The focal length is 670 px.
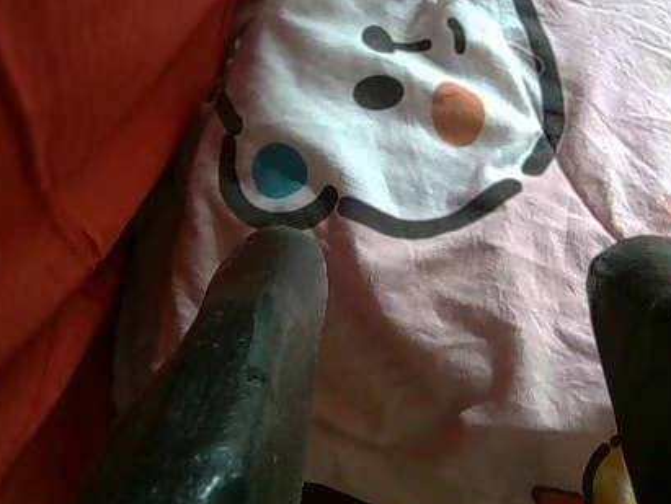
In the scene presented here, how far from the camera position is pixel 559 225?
27.3 centimetres

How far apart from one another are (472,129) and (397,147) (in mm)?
35

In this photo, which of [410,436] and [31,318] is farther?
[410,436]

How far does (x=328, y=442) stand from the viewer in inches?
12.42

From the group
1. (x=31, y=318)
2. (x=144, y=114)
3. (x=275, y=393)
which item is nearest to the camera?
(x=275, y=393)

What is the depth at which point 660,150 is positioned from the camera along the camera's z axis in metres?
0.28

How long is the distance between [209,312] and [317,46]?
0.821 feet

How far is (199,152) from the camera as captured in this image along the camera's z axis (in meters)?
0.32

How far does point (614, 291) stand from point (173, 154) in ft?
0.87

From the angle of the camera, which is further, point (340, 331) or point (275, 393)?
point (340, 331)

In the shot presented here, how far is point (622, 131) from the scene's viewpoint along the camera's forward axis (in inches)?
11.23

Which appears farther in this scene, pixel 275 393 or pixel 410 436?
pixel 410 436

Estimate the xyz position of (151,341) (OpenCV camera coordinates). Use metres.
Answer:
(-0.089, 0.043, 0.334)

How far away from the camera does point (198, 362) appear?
6.7 cm

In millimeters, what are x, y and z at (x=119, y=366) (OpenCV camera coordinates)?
(-110, 58, 356)

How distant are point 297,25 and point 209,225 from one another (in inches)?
3.99

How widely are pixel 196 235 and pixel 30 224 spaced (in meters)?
0.11

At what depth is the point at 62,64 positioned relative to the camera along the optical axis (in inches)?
6.79

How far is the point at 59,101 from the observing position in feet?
0.59

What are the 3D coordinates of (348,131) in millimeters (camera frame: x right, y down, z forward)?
(5, -54, 296)

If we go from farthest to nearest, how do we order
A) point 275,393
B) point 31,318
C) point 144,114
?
point 144,114 → point 31,318 → point 275,393

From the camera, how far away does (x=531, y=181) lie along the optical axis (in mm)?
281

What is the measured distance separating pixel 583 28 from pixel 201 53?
181mm
